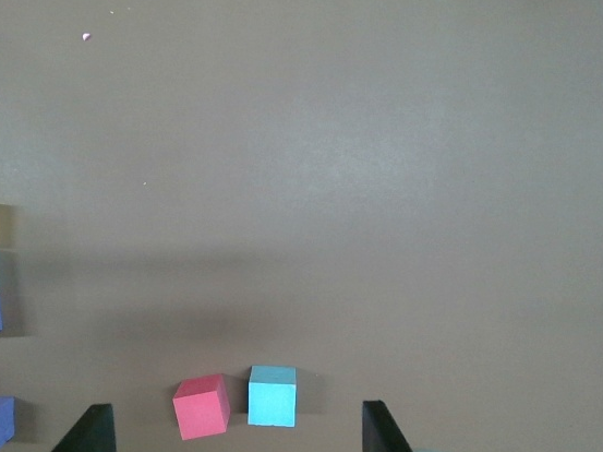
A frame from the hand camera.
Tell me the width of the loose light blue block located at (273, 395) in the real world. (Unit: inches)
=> 2.5 inches.
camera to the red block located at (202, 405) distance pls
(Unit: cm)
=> 54.9 centimeters.
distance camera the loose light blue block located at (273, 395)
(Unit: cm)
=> 54.6 centimeters.
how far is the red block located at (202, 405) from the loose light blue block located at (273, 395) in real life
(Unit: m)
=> 0.093 meters.
